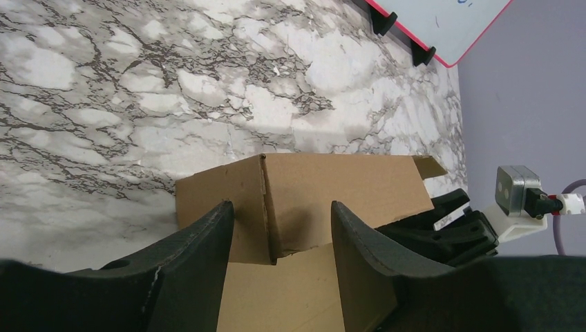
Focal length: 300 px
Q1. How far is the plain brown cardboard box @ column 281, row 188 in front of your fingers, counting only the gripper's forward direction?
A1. 0.006 m

